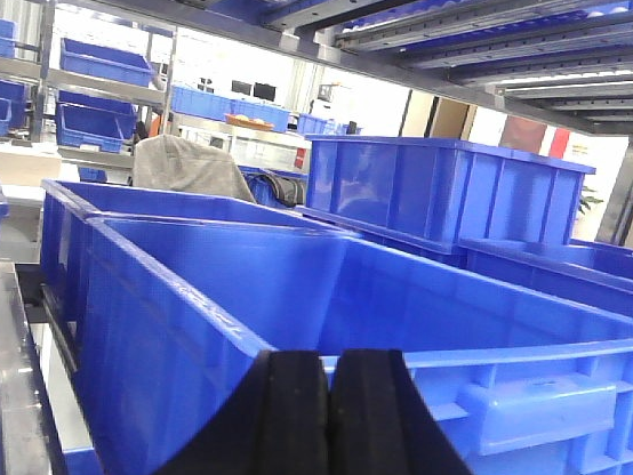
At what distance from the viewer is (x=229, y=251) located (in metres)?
0.653

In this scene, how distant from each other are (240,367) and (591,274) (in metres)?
0.543

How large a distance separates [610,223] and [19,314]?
4.601ft

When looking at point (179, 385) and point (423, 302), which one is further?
point (423, 302)

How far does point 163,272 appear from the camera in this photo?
1.213 feet

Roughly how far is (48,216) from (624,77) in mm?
1112

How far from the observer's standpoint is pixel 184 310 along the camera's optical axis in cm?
31.7

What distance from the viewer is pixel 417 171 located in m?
0.936

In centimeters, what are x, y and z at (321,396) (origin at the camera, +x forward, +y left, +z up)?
(10.0, -0.1, -2.8)

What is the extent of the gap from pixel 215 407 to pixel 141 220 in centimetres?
35.4

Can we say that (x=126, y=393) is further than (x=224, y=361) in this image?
Yes

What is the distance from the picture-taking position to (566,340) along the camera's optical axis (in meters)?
0.443

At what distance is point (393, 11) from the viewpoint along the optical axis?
997 mm

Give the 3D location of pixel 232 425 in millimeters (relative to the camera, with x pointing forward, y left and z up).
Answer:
(91, 13, -30)

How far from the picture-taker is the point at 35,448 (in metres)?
0.407

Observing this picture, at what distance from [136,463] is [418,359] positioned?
0.235 meters

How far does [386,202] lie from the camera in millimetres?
991

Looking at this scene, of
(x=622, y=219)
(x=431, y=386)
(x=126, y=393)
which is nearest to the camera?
(x=431, y=386)

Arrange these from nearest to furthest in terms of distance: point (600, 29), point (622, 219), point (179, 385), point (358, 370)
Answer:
1. point (358, 370)
2. point (179, 385)
3. point (600, 29)
4. point (622, 219)

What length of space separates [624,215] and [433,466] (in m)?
1.628

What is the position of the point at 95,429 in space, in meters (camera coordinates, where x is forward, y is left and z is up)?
(0.478, 0.183, -0.160)

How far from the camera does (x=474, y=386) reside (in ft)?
0.914

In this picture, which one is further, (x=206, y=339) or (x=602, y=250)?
(x=602, y=250)
